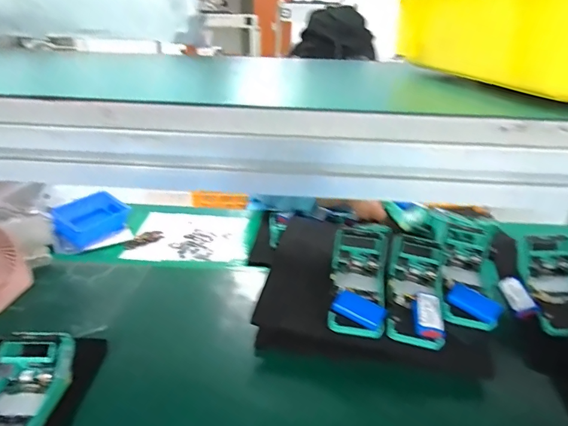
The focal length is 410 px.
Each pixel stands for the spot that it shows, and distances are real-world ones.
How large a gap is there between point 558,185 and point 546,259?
1.654 feet

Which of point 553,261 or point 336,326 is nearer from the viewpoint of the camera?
point 336,326

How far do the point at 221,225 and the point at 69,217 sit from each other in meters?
0.338

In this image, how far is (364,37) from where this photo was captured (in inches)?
33.51

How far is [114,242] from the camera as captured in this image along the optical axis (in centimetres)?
93.1

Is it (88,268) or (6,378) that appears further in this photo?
(88,268)

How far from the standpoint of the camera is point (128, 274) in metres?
0.775

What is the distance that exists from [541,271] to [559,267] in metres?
0.029

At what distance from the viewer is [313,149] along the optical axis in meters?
0.267

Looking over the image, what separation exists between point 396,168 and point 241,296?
0.576m

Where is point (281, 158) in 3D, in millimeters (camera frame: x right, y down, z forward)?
(-1, -36, 272)

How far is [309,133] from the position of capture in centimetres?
26.1

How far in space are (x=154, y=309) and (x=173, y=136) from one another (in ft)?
1.724

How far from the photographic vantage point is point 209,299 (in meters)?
0.770

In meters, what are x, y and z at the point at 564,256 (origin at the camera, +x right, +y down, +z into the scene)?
(0.464, 0.072, 0.675)

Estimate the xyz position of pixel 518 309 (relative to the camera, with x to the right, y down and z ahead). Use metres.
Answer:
(0.373, 0.153, 0.649)

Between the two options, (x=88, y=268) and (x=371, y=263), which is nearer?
(x=371, y=263)

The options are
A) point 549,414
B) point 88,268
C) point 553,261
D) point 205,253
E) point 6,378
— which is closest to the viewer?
point 6,378

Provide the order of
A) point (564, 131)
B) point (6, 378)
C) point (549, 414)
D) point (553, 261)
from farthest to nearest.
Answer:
point (553, 261)
point (549, 414)
point (6, 378)
point (564, 131)

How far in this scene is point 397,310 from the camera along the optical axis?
0.600 m

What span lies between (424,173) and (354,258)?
400mm

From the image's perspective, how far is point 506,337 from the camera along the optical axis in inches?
25.33

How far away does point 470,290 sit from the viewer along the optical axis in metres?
0.631
